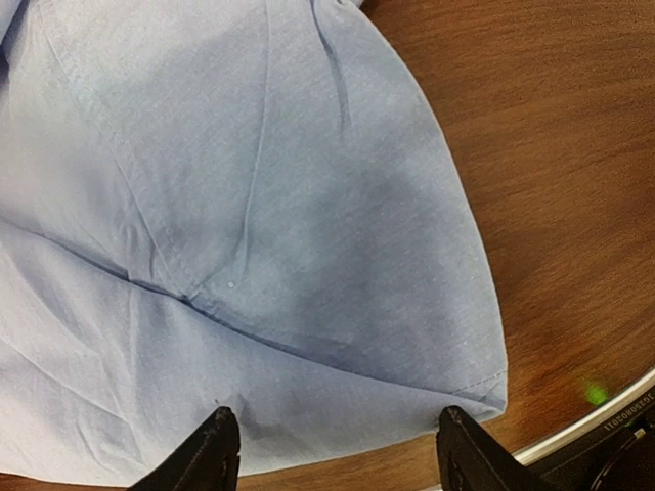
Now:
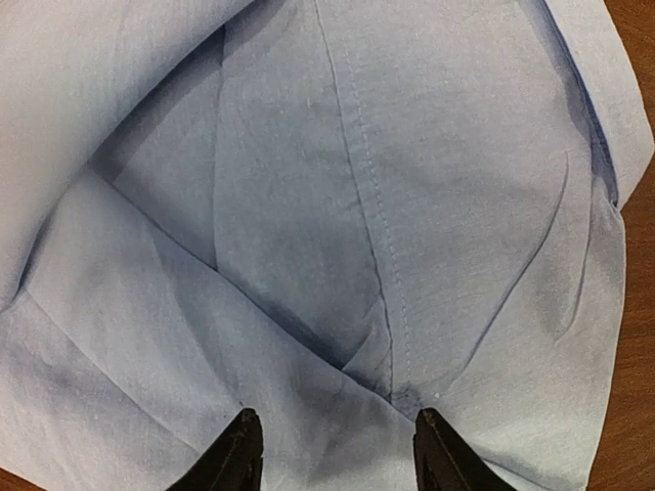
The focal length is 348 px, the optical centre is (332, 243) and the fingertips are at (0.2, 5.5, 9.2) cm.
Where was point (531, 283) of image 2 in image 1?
[278, 128]
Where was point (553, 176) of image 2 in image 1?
[248, 10]
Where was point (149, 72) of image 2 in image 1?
out of view
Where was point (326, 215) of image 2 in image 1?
[85, 155]
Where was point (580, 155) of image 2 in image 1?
out of view
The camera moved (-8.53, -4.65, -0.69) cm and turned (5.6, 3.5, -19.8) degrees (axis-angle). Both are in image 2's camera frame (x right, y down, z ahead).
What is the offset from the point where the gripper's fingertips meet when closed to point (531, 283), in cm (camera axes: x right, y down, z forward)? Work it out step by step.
In image 1: (278, 128)
Lens distortion: too large to triangulate
Estimated depth ≈ 11.3 cm
Right of the camera ≈ 7.3 cm
Down from the camera ≈ 1.5 cm
From the fingertips = (right, down, depth) - fingertips = (7.3, 1.5, 11.3) - (0.2, 5.5, 9.2) = (7.1, -4.0, 2.1) cm
Between the fingers? no
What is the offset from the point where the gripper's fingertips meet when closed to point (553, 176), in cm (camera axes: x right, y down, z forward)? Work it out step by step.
In image 1: (248, 10)
Lens distortion: too large to triangulate
Estimated depth ≈ 10.8 cm
Right of the camera ≈ 8.1 cm
Down from the camera ≈ -2.5 cm
From the fingertips = (right, down, depth) - fingertips = (8.1, -2.5, 10.8) - (0.2, 5.5, 9.2) = (7.9, -8.0, 1.6) cm
Between the fingers? no
